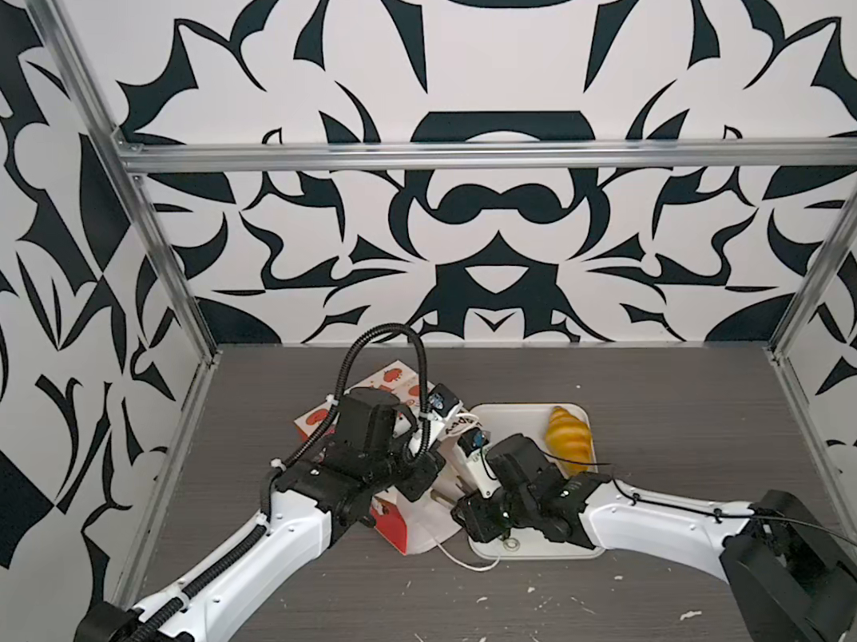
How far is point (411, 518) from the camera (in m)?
0.974
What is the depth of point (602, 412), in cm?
111.7
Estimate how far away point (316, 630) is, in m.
0.871
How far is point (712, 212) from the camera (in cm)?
104.2
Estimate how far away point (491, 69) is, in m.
0.871
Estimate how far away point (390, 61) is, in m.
0.858
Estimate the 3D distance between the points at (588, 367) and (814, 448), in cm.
44.7
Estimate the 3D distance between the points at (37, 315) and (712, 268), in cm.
109.1
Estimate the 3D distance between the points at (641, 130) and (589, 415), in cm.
47.5
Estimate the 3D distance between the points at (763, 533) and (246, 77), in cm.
89.5
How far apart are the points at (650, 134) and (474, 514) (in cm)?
64.9
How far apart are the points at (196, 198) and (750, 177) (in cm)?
93.4
